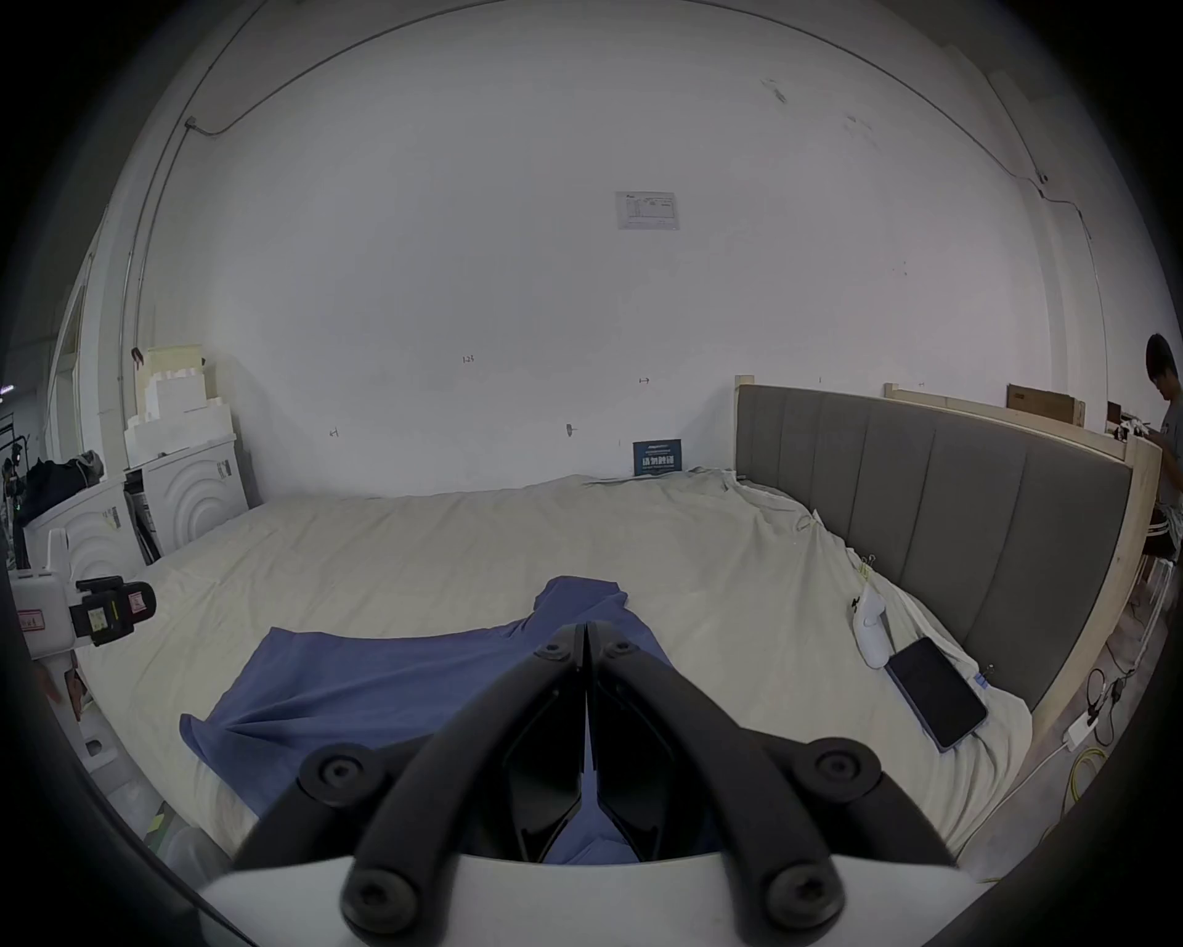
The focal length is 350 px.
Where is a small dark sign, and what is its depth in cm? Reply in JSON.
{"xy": [650, 455], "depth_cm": 124.8}
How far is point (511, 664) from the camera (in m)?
0.40
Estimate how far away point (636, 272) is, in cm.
107.5
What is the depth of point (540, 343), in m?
1.13
